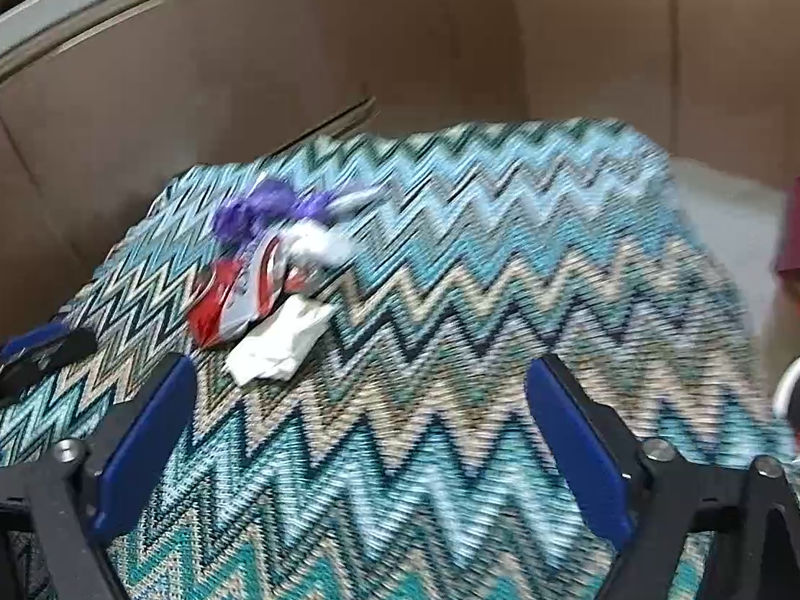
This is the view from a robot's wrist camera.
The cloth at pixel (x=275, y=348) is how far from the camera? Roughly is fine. The estimated depth of the cloth at pixel (x=275, y=348) from the camera is 28 cm.
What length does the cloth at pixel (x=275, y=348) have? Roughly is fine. At full length, the cloth at pixel (x=275, y=348) measures close to 8 cm.
